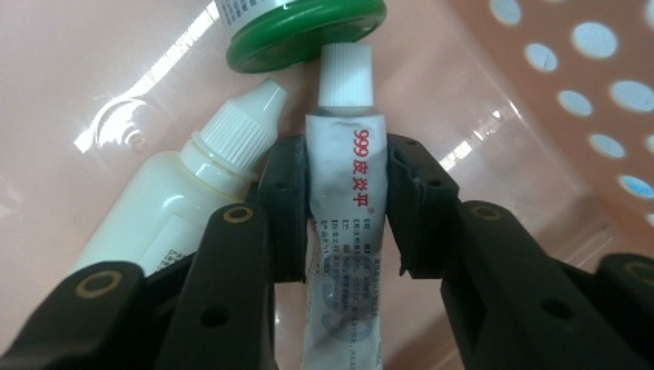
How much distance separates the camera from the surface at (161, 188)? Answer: 9.5cm
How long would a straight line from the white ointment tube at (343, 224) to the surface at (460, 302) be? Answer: 3.5cm
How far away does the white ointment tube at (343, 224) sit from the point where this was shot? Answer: 9.2cm
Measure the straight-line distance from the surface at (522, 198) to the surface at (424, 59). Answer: 5.6cm
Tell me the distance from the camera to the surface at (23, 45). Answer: 9.7cm
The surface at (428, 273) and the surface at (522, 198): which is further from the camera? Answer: the surface at (522, 198)
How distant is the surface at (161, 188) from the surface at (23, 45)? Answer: 5.9cm
